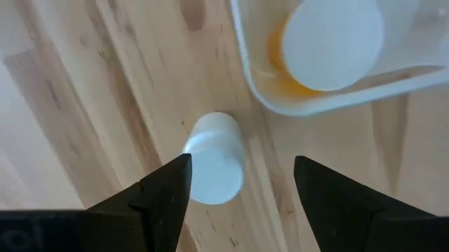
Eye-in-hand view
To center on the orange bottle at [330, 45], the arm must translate right.
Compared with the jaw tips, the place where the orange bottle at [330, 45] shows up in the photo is higher.
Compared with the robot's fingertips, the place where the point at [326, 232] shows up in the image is lower.
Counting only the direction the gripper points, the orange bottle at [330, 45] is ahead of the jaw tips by 1.4 cm.
